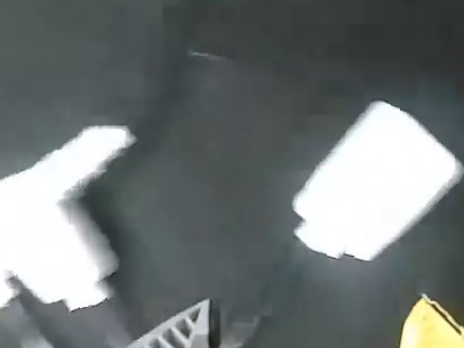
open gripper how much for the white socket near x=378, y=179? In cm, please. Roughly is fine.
4
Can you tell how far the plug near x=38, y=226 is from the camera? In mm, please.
199
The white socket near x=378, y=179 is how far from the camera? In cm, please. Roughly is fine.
19
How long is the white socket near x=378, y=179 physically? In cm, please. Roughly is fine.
6
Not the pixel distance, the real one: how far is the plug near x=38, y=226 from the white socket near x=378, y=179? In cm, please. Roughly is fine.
13
